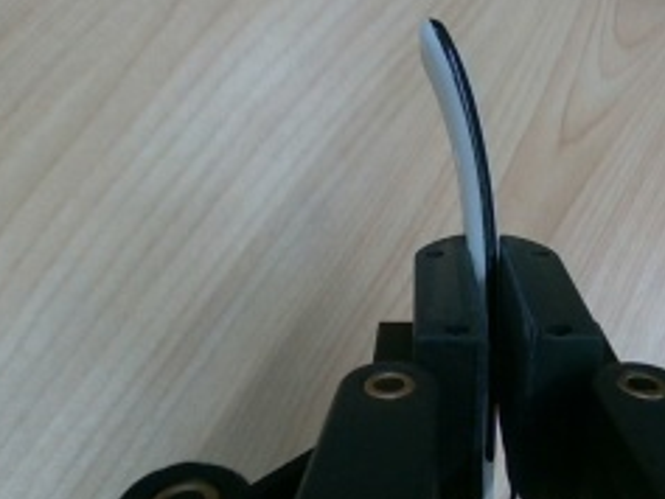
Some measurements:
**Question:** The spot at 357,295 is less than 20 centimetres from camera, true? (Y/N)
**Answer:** Y

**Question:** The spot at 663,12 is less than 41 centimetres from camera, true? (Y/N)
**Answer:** Y

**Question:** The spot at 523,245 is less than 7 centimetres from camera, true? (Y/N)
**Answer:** N

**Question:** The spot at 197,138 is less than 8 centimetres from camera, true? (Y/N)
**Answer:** N

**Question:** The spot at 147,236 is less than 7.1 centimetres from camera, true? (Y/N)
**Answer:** N

